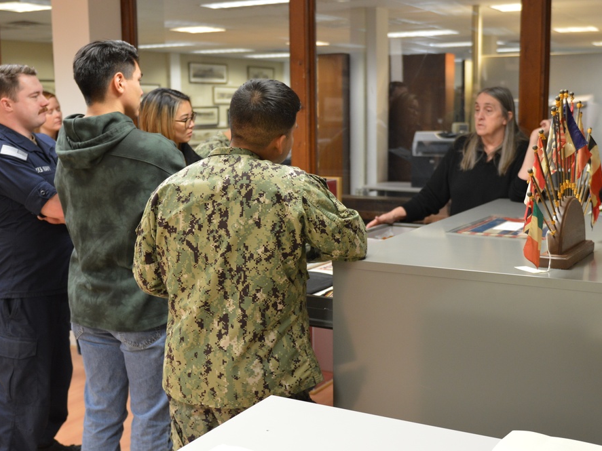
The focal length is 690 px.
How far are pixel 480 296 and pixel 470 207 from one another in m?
1.71

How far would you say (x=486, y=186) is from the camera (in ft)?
10.3

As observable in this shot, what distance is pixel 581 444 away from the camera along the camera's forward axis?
3.49ft

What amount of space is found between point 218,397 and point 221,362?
0.30 feet

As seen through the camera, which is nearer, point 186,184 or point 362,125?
point 186,184

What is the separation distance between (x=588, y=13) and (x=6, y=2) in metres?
4.09

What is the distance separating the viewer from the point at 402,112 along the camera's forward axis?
395 centimetres

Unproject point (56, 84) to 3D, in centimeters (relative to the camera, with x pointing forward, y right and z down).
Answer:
(454, -162, -94)

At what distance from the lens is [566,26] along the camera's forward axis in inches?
136

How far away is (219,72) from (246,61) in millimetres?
236

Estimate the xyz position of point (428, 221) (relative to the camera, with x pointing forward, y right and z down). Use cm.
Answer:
(397, 74, -2)

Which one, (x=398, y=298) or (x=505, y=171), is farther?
(x=505, y=171)

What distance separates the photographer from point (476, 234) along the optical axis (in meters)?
2.07

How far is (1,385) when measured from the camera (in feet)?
8.99

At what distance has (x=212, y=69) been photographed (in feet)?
14.9

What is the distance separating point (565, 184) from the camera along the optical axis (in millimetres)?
1713

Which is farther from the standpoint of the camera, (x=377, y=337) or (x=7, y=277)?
(x=7, y=277)

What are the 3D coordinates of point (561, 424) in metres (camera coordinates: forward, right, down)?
(1.53, 0.58, 0.44)

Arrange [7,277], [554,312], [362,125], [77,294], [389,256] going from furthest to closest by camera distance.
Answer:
1. [362,125]
2. [7,277]
3. [77,294]
4. [389,256]
5. [554,312]

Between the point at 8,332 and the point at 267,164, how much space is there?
1.58m

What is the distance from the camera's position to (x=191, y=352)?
5.68ft

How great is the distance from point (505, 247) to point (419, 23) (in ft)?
7.55

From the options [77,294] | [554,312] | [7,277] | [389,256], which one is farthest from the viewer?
[7,277]
